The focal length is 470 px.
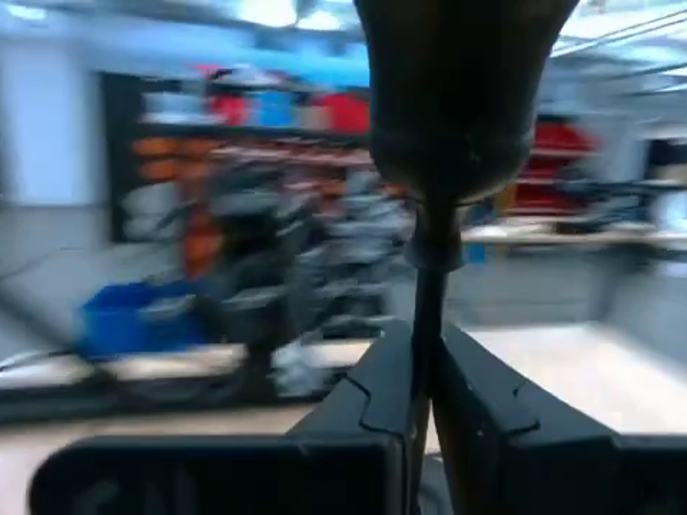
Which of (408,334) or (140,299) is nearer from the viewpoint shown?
(408,334)

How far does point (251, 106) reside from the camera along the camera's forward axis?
7.163ft

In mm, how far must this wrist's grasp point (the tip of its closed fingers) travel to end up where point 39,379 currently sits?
635

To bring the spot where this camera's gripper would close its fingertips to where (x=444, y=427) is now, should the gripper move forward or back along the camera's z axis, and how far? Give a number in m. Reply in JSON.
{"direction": "back", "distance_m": 0.025}

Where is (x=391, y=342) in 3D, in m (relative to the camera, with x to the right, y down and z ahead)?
(0.010, 0.017, 0.090)

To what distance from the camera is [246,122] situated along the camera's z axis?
2184 millimetres

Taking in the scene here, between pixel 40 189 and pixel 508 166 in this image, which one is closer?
pixel 508 166

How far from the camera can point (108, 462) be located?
36mm

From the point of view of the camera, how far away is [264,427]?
542 mm

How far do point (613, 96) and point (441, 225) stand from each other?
5.17m

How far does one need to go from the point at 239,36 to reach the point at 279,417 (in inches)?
158.06

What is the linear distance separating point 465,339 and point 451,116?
0.04 meters

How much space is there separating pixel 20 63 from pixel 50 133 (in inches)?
22.58

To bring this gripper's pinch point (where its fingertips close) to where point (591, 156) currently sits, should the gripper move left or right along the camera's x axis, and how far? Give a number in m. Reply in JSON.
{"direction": "right", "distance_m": 2.423}

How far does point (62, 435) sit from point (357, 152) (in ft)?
5.96

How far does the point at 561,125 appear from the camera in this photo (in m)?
4.36

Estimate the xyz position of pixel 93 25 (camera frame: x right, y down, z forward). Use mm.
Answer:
(-2030, -1897, 3870)

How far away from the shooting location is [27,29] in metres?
3.87

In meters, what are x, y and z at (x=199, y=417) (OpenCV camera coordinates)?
(-0.170, 0.190, 0.558)

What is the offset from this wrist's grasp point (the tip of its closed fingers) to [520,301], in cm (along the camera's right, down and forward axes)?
(141.7, 33.4, 354.6)

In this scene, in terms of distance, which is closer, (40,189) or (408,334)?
(408,334)

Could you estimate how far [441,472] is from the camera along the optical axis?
466 millimetres

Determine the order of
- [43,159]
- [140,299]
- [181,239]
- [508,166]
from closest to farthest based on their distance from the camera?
1. [508,166]
2. [140,299]
3. [181,239]
4. [43,159]

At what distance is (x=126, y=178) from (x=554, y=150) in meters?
3.88

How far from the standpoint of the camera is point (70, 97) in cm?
400.6

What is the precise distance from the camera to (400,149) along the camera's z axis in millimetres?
84

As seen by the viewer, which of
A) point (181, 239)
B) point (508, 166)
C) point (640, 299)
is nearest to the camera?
point (508, 166)
